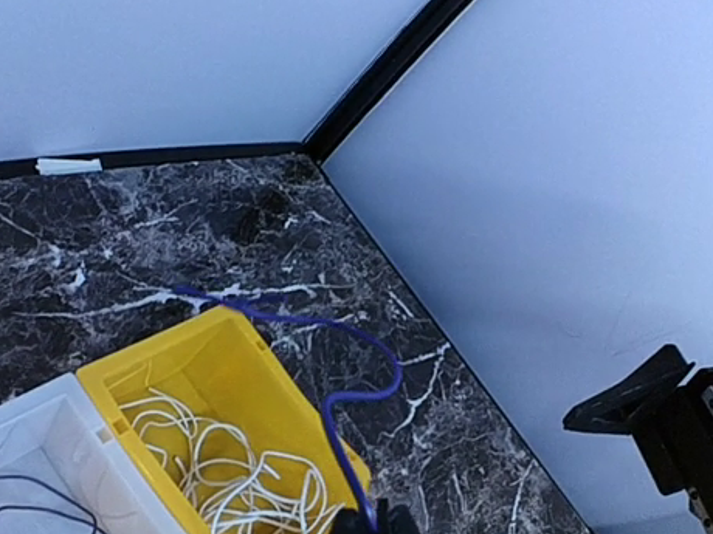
Between the spot at pixel x=492, y=124 and the spot at pixel x=704, y=519, how far is it, in centimetres?
=> 49.5 cm
What distance separates the spot at pixel x=31, y=0 from the camera, in centimetres?
=> 27.5 cm
Depth of the spot at pixel x=704, y=519 from the viewer, in centimetres?
=> 23.3 cm
Depth estimate for the spot at pixel x=492, y=124, please. In centimetres, please.
=> 61.3 cm
